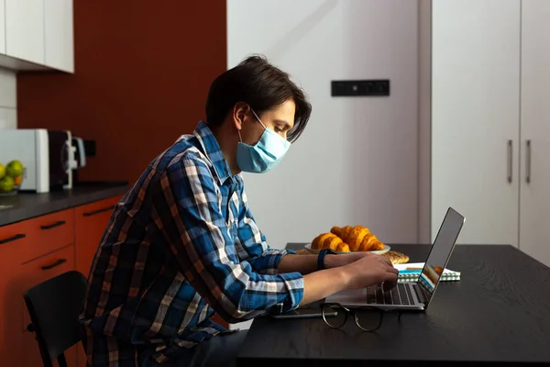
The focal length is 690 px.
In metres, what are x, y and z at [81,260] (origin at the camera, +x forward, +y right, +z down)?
(3.06, -0.86, 0.34)

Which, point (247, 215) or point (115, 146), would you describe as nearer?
point (247, 215)

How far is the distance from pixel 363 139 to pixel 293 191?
0.47 meters

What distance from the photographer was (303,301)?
142 cm

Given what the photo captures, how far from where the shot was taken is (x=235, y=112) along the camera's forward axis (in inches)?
63.1

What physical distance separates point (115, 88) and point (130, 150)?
35 centimetres

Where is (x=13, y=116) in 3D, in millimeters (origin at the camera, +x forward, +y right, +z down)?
(3754, -1416, -360)

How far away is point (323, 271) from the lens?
148 centimetres

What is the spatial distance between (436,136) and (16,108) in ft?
7.37

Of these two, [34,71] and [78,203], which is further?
[34,71]

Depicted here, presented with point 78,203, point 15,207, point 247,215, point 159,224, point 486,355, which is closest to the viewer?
point 486,355

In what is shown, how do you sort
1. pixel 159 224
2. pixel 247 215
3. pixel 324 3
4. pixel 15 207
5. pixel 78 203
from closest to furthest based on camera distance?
pixel 159 224
pixel 247 215
pixel 15 207
pixel 78 203
pixel 324 3

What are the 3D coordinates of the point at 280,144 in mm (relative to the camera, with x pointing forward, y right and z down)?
(1664, 12, -93)

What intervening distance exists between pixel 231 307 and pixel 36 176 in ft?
6.87

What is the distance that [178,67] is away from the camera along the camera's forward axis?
12.4ft

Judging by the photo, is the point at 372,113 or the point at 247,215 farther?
the point at 372,113

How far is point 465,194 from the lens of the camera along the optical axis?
11.0 feet

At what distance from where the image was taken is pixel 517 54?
329 centimetres

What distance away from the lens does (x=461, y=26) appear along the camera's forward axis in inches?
130

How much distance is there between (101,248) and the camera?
1510 mm

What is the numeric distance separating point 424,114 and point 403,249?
1445mm

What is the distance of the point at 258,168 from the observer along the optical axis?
5.45 feet

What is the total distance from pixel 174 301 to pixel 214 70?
2462 millimetres
